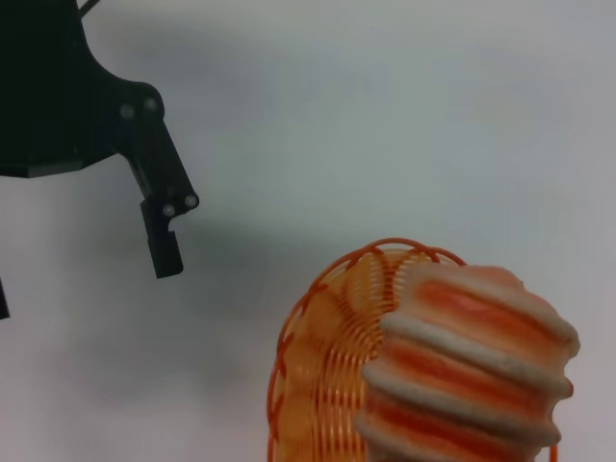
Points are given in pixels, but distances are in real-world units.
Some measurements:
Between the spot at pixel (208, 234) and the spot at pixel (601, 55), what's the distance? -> I get 34.3 centimeters.
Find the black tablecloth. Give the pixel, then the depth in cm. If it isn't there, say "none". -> none
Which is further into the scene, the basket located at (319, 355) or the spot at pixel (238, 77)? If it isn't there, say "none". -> The spot at pixel (238, 77) is more distant.
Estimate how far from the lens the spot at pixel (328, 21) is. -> I'd estimate 42.5 centimeters.
